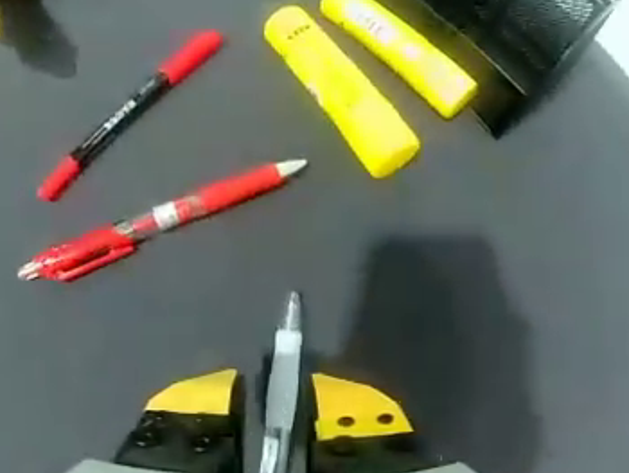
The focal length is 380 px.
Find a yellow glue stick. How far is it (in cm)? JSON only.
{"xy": [365, 119], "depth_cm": 17.3}
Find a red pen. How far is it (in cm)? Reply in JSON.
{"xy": [65, 263], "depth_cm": 14.8}
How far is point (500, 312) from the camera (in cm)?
16.2
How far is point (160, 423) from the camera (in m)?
0.075
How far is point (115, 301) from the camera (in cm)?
15.1
